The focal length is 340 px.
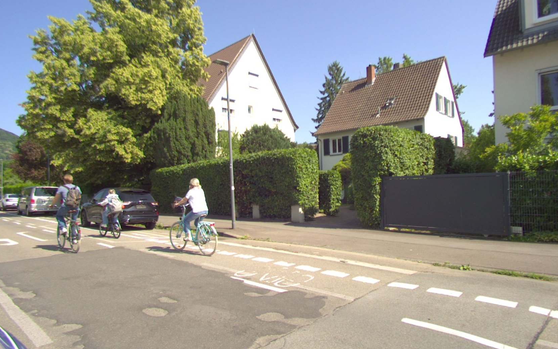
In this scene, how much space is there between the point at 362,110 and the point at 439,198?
61.8ft

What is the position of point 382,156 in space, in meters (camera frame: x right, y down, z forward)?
(3.20, -0.54, 10.38)

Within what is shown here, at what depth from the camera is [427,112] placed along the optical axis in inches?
916

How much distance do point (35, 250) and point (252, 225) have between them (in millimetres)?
6446

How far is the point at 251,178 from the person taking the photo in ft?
47.0

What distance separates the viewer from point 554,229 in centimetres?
775

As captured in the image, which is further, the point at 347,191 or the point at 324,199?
the point at 347,191

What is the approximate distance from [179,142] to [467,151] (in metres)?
15.8

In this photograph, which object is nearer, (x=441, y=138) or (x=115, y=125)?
(x=441, y=138)

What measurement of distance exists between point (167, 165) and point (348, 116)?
15230 millimetres

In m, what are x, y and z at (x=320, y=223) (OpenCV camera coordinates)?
(1.52, 1.70, 12.08)

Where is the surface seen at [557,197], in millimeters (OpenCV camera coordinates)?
(6829, 542, 8125)

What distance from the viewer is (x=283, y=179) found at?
1309cm

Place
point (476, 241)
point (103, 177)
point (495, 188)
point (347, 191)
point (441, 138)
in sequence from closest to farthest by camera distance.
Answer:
point (476, 241), point (495, 188), point (441, 138), point (347, 191), point (103, 177)

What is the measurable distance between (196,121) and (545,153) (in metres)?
16.8

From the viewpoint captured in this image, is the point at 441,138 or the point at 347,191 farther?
the point at 347,191

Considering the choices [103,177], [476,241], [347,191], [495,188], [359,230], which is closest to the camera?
[476,241]

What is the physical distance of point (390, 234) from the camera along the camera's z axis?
374 inches

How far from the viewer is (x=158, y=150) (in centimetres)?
2008

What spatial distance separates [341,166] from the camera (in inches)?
895

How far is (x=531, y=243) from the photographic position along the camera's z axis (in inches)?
281

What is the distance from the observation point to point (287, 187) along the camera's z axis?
512 inches

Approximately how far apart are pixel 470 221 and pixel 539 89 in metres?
6.63
